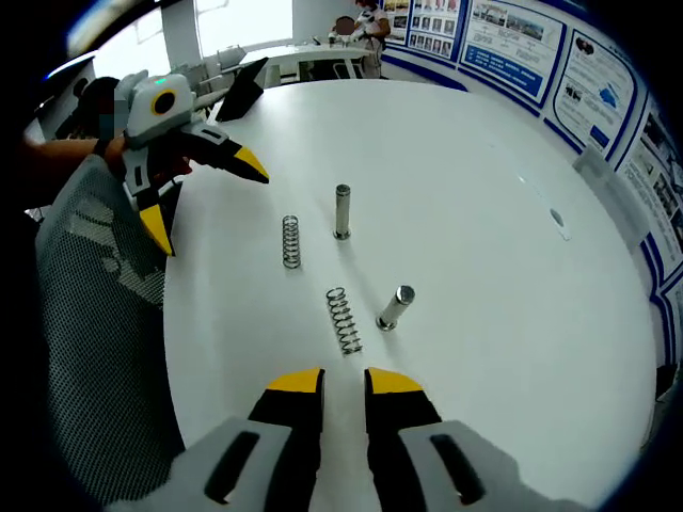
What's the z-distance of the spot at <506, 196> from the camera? Around 276 millimeters.
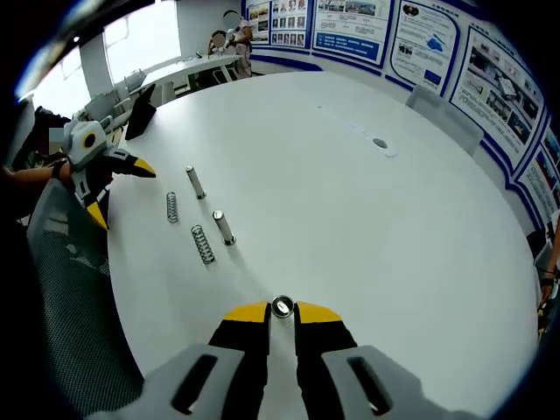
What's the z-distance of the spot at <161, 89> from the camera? Around 1293 millimeters.
